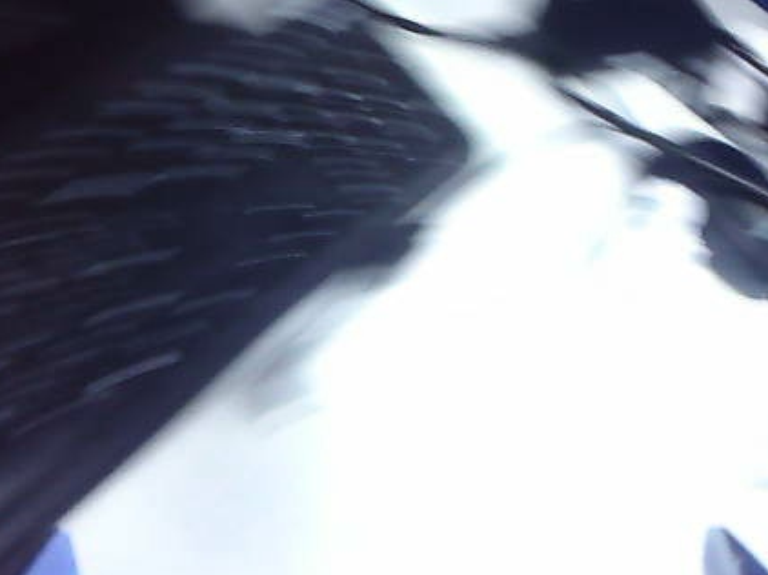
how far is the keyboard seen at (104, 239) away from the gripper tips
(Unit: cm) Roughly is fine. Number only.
30
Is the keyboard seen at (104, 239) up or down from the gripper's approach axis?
down
